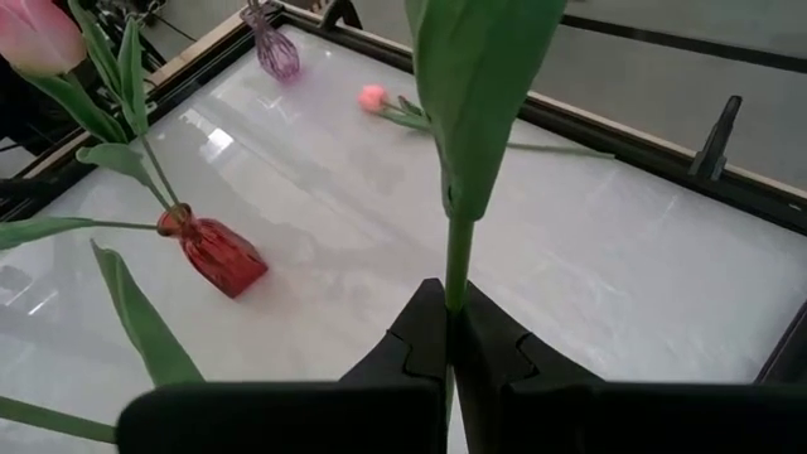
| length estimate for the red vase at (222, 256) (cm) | 12 |
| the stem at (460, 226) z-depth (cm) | 9 |
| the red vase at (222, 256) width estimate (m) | 0.05 |
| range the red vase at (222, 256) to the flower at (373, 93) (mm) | 288 |
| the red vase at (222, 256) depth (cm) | 42 |
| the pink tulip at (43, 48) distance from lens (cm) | 20 |
